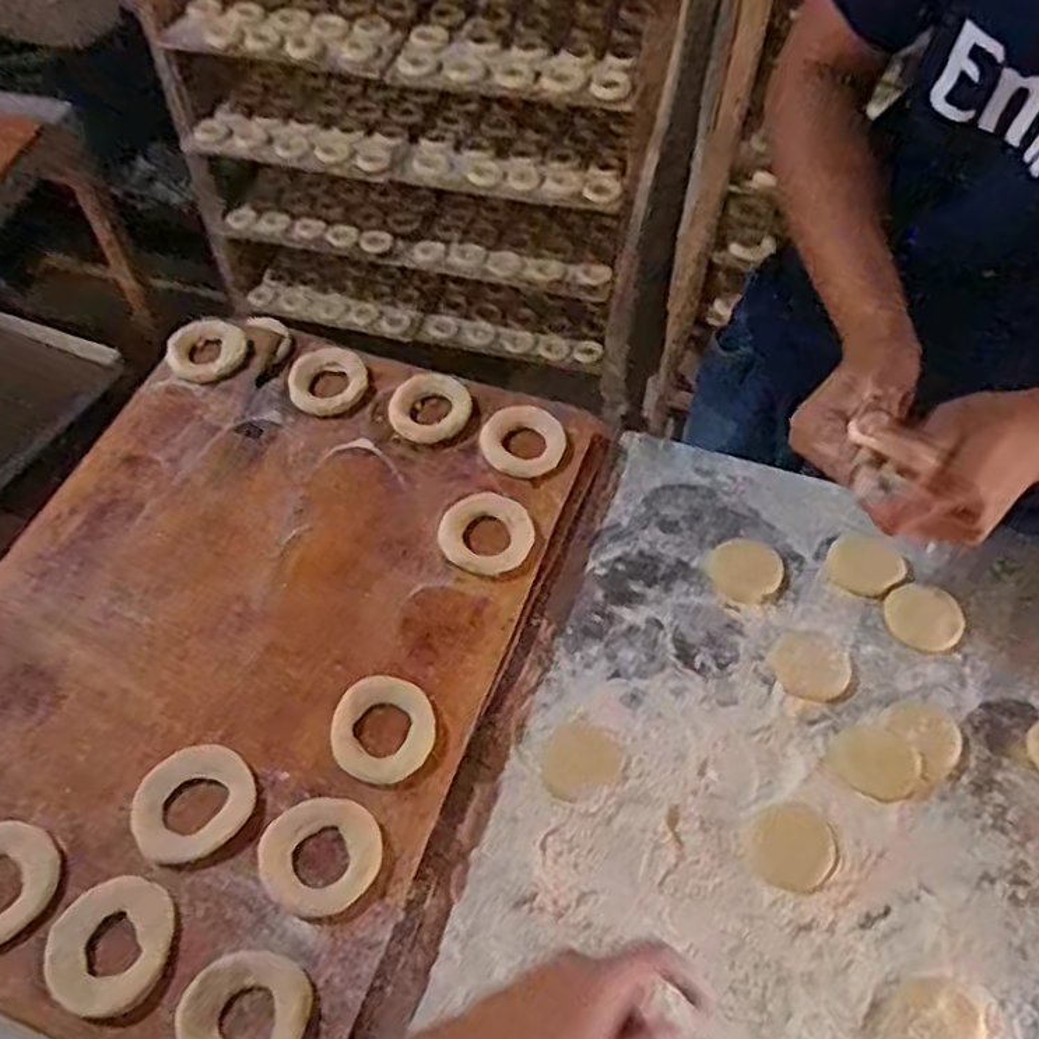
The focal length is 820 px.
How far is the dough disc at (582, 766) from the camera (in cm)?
61.8
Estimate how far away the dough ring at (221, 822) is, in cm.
56.9
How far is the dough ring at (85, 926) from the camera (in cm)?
51.9
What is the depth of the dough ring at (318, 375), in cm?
76.8
